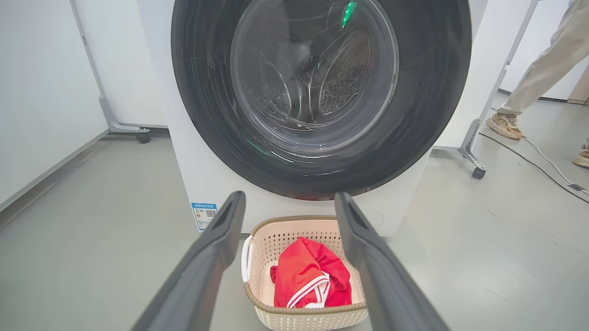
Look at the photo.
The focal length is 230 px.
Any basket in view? Yes
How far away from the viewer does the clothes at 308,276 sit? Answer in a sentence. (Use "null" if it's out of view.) As far as I can tell, the clothes at 308,276 are 44.5 centimetres from the camera.
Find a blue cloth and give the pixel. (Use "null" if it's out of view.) null
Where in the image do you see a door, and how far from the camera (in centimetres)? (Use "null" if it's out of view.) 428,92, 34.3 centimetres
